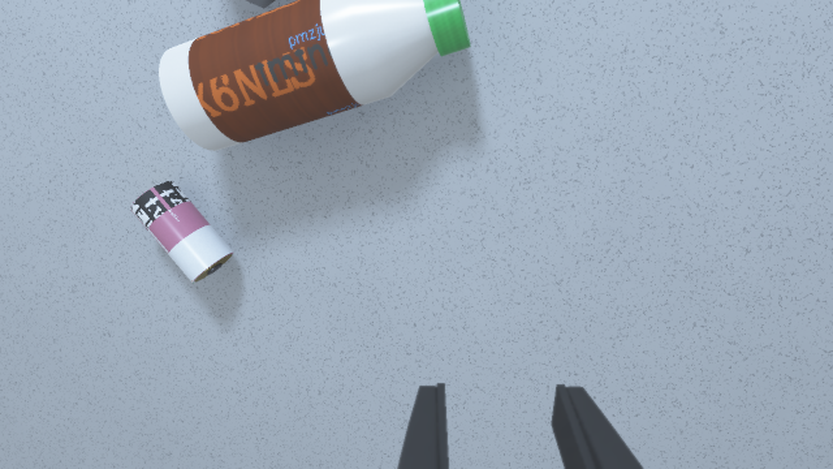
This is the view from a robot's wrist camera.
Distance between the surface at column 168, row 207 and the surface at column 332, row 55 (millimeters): 124 mm
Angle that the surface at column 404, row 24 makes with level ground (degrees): 25°
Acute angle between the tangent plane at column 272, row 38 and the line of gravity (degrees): 70°
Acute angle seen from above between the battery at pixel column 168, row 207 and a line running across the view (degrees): 50°
